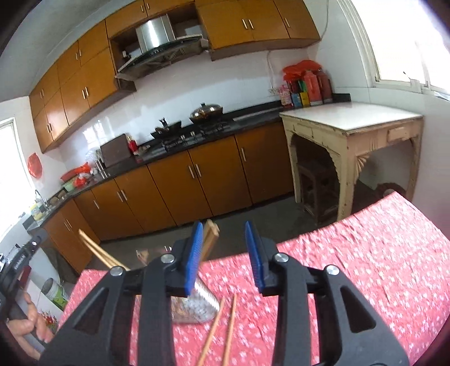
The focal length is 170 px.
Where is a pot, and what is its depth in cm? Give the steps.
Location: (207, 112)
Edges: (189, 118), (220, 105)
Apparent size = √((220 - 189)² + (118 - 105)²) = 34 px
Physical size ≈ 28.7 cm
Depth = focal length × physical size / apparent size = 170 × 28.7 / 34 = 143.5 cm
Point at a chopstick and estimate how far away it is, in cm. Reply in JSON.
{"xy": [222, 301], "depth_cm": 30.4}
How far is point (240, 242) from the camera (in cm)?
125.7
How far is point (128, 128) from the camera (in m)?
1.687
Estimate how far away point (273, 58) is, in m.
1.464
